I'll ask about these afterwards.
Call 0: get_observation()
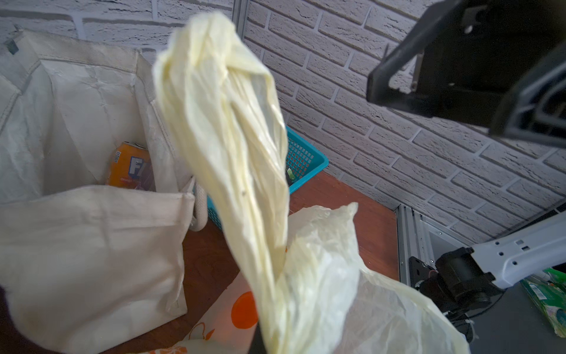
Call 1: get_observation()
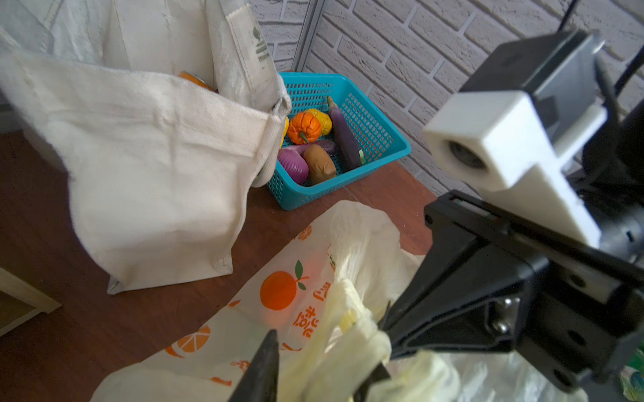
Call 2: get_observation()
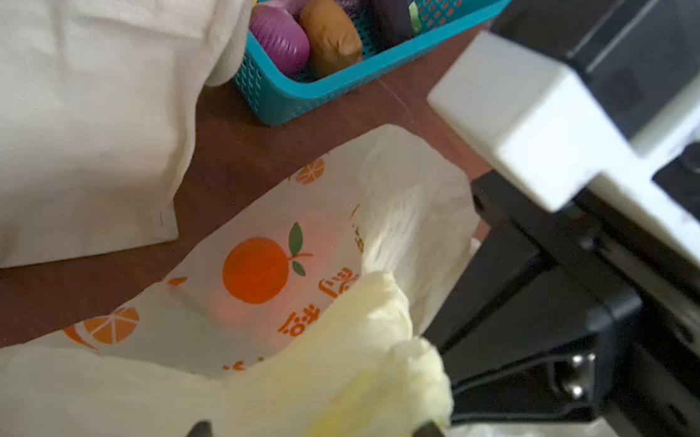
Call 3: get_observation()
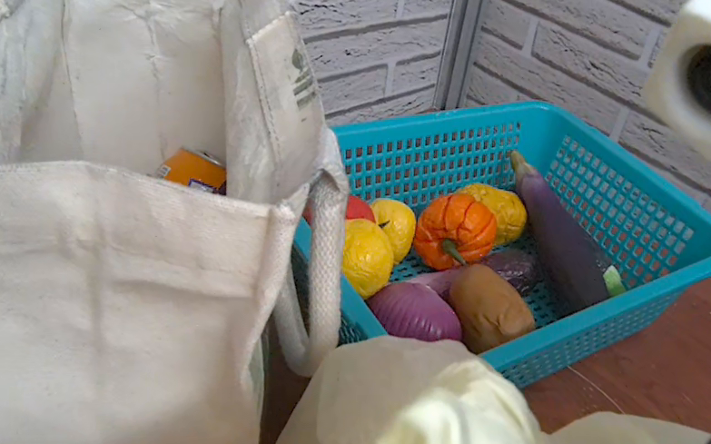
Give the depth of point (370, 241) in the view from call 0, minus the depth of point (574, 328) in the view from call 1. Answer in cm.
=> 43.9 centimetres
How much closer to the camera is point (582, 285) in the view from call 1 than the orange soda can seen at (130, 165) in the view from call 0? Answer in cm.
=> 24.0 centimetres
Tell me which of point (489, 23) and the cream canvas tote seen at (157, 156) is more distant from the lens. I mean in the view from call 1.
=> Point (489, 23)
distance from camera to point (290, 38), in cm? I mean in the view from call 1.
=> 65.8 centimetres
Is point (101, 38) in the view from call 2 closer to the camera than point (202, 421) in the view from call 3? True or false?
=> True
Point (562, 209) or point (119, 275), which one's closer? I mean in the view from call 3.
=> Point (119, 275)
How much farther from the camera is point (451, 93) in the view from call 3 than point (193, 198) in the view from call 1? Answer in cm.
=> 68.0 centimetres
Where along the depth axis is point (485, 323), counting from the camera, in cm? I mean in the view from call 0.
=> 45.4 centimetres
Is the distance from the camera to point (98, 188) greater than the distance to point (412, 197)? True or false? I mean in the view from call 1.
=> False
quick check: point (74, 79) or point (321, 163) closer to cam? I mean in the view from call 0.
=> Point (74, 79)
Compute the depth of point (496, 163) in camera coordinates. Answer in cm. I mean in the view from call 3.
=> 63.5 centimetres
